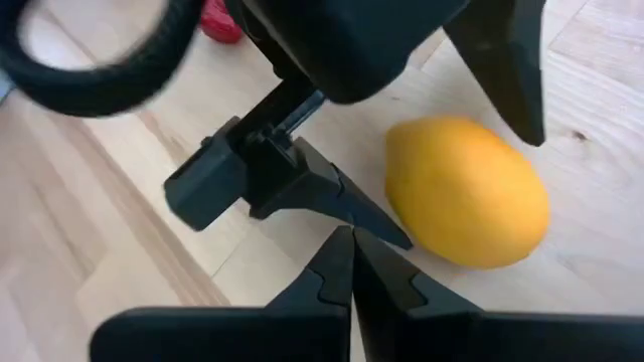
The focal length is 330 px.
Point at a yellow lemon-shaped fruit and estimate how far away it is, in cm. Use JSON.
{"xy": [468, 196], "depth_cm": 12.7}
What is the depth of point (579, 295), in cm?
15.0
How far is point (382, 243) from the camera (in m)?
0.090
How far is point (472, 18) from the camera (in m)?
0.130
